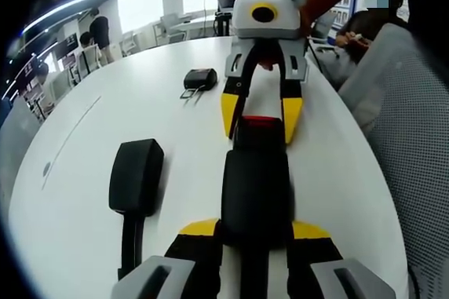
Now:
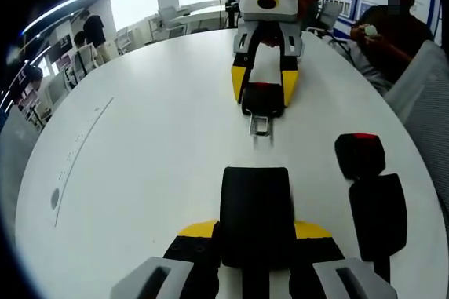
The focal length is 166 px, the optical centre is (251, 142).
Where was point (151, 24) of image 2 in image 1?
[156, 29]
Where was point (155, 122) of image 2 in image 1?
[119, 112]
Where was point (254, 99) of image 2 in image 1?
moved
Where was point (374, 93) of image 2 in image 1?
[324, 87]
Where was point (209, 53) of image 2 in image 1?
[179, 59]
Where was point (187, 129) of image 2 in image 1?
[135, 117]
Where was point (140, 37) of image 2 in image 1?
[144, 41]
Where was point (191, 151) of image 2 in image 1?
[131, 132]
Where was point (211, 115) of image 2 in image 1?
[153, 107]
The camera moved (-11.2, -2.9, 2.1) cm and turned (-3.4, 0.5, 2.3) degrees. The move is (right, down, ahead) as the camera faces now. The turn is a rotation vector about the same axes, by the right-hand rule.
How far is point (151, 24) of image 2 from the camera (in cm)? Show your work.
Same point in image 1: (156, 29)
Lens distortion: too large to triangulate
Depth by eye: about 286.2 cm
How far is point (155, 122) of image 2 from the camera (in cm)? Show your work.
Same point in image 1: (119, 112)
Lens distortion: too large to triangulate
Depth by eye: about 20.1 cm
